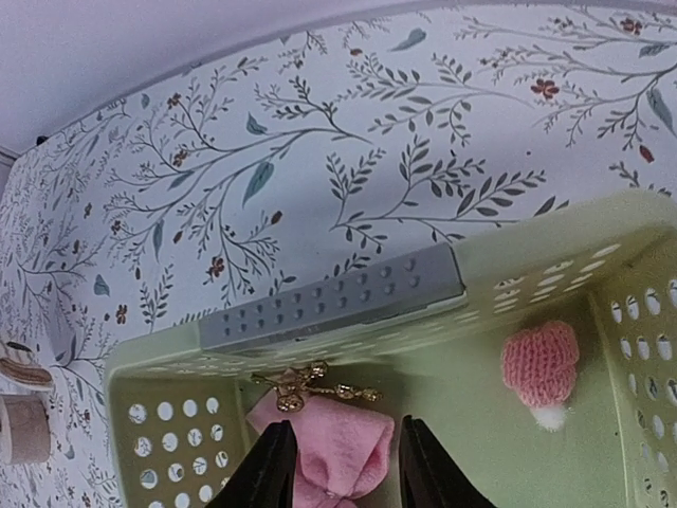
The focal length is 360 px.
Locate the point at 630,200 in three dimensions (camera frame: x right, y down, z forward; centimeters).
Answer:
(6.9, -1.2, 6.6)

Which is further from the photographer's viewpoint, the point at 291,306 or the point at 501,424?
the point at 501,424

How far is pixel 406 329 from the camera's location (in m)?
0.12

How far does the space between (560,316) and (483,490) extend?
8.3cm

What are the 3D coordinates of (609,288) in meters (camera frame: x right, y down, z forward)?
(0.102, 0.014, 0.110)

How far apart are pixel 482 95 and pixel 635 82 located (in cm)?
9.6

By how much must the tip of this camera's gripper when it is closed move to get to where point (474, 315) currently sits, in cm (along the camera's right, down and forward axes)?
(4.8, -2.9, 3.2)

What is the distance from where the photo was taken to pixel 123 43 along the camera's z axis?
286mm

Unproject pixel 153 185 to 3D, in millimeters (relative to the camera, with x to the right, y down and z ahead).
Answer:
(-153, -54, 266)

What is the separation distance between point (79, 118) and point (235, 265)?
423 millimetres

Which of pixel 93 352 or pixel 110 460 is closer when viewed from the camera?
pixel 110 460

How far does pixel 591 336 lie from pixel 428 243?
0.09 meters

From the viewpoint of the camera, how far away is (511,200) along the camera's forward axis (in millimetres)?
158

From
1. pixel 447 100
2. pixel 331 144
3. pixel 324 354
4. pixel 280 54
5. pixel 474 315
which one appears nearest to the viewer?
pixel 474 315

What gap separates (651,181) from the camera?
13.0cm

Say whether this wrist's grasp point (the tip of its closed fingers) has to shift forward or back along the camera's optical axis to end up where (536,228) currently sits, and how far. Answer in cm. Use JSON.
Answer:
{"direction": "back", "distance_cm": 1.8}

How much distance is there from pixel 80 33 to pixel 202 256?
296 millimetres

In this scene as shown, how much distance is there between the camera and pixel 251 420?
17.6 cm

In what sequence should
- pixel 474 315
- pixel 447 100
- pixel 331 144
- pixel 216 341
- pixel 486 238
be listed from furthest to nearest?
pixel 331 144
pixel 447 100
pixel 474 315
pixel 216 341
pixel 486 238

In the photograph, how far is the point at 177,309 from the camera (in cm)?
22.3

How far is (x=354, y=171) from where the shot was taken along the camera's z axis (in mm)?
195

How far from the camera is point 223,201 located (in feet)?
0.75

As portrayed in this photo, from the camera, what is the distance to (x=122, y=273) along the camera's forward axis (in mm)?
257

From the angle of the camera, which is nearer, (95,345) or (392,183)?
(392,183)

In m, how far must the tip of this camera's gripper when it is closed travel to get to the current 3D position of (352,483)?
0.07

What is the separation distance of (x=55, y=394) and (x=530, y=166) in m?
0.45

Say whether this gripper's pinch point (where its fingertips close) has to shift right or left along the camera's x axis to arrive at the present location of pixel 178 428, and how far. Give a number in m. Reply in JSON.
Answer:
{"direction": "left", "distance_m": 0.077}
